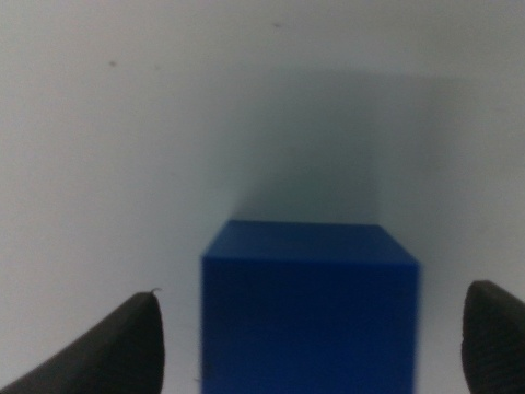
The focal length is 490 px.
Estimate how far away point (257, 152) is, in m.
0.17
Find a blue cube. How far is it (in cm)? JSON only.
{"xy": [310, 285], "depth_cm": 12.0}
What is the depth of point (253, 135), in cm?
16.7
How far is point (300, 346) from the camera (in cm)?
12.2
